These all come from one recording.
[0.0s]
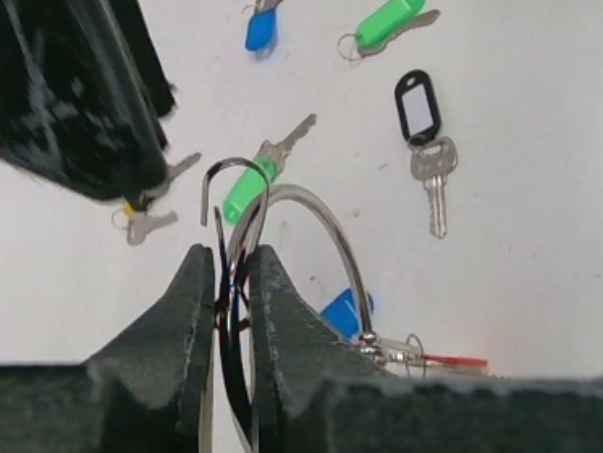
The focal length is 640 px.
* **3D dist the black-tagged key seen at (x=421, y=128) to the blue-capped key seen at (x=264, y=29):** 16.1 cm.
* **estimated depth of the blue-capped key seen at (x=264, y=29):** 44.3 cm.
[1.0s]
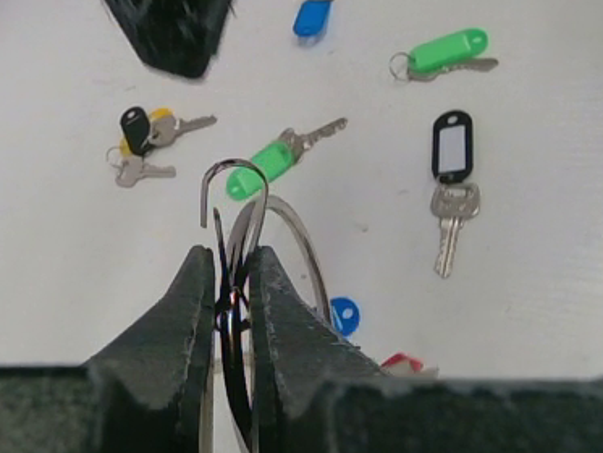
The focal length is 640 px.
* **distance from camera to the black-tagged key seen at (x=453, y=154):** 35.6 cm.
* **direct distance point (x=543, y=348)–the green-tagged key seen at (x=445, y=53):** 18.3 cm.
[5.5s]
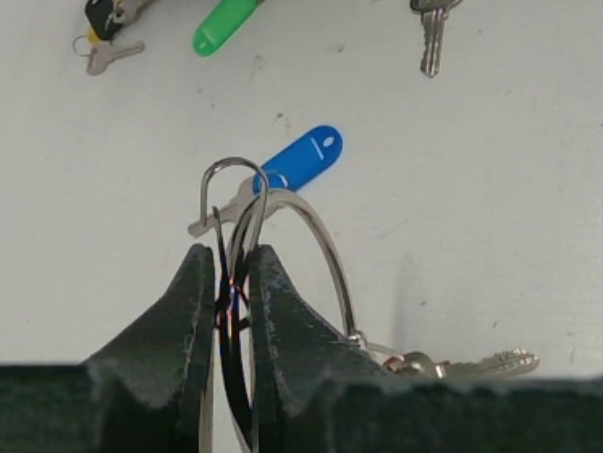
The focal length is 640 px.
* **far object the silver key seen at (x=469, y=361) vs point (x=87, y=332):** Point (x=87, y=332).
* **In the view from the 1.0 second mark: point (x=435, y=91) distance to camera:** 38.4 cm.
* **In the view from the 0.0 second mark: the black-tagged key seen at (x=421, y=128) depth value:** 34.2 cm.
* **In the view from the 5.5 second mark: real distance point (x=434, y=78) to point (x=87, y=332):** 21.7 cm.
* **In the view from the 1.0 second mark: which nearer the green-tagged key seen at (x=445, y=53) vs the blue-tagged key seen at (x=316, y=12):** The green-tagged key.
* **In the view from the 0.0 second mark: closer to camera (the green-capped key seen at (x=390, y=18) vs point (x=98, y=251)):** The green-capped key seen at (x=390, y=18).
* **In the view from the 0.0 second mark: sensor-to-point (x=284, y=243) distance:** 37.8 cm.
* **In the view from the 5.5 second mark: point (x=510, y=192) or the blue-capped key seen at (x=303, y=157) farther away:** The blue-capped key seen at (x=303, y=157).
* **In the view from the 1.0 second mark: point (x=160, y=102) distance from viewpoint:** 48.1 cm.
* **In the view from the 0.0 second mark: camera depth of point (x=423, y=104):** 34.7 cm.
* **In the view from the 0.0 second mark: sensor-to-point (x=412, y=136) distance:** 34.1 cm.
